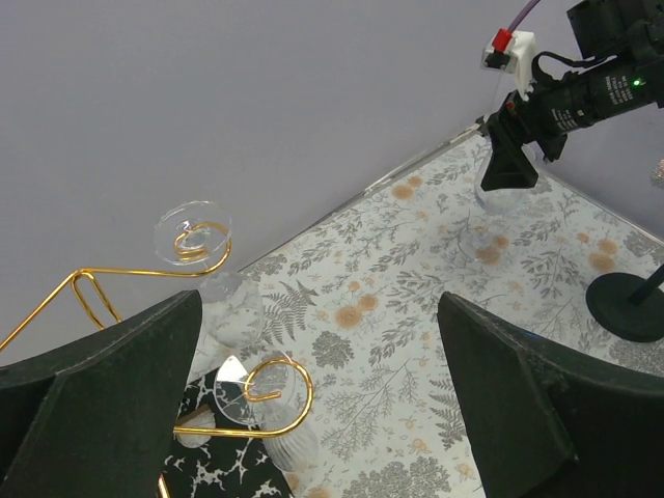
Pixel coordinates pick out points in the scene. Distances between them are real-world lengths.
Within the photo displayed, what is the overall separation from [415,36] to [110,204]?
20.23 inches

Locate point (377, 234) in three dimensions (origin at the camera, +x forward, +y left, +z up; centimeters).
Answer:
(72.6, -9.5, 3.2)

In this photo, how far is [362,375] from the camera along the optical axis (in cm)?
57.1

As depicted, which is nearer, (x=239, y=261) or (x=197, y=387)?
(x=197, y=387)

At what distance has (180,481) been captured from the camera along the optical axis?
482mm

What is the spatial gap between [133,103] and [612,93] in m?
0.496

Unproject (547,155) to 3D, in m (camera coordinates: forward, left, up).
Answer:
(0.475, -0.263, 0.115)

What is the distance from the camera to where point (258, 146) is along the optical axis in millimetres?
581

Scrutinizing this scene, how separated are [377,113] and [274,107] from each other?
0.213 m

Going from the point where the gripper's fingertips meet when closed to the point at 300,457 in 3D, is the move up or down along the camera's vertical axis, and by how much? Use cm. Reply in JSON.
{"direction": "down", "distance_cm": 23.5}

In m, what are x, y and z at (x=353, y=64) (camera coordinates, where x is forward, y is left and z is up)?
(0.596, -0.043, 0.276)

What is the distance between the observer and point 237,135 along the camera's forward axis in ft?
1.795

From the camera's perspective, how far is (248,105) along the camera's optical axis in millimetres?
529

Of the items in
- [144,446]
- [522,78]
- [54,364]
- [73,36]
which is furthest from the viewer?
[522,78]

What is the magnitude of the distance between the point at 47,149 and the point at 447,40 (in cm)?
62.2

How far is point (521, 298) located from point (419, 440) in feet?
0.906

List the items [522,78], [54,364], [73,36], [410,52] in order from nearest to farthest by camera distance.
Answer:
[54,364] → [73,36] → [522,78] → [410,52]

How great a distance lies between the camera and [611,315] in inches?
23.21

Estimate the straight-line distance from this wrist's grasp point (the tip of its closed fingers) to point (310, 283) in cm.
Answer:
52.2

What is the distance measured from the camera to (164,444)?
11.7cm

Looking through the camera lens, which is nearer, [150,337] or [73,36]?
[150,337]

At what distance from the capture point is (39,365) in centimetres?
7.9

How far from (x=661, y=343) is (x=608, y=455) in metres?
0.679

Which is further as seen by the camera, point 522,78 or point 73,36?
point 522,78

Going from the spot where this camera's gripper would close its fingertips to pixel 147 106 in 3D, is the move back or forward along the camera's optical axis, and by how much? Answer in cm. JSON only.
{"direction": "forward", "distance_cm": 30.0}

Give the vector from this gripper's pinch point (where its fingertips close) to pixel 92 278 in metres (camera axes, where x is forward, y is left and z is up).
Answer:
(0.194, 0.195, -0.004)

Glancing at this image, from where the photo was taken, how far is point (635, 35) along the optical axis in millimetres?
364
